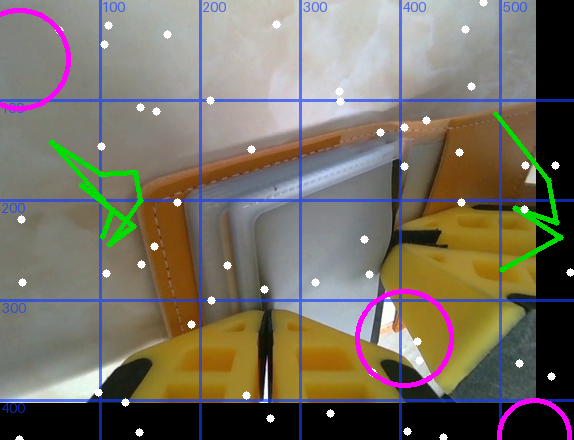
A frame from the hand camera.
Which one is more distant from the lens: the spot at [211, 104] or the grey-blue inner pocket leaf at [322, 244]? grey-blue inner pocket leaf at [322, 244]
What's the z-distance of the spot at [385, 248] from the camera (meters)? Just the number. 0.119
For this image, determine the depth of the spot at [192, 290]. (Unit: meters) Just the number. 0.083
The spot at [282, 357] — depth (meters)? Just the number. 0.064
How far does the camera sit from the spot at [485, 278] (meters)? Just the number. 0.097
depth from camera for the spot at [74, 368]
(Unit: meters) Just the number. 0.078
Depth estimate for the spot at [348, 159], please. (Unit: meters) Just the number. 0.089
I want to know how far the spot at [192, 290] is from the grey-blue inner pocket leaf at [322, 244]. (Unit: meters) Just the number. 0.040
